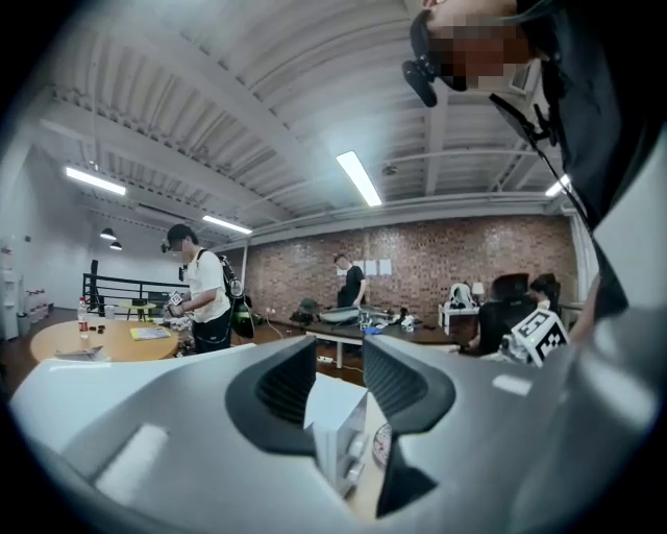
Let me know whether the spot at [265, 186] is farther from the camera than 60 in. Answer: yes
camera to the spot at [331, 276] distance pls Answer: Maybe 328.7 cm.
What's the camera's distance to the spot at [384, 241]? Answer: The spot at [384, 241] sits about 295.5 cm away.
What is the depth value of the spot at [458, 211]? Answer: Depth: 242.6 cm.
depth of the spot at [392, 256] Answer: 285.7 cm or so.
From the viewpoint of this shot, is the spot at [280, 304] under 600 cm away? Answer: yes
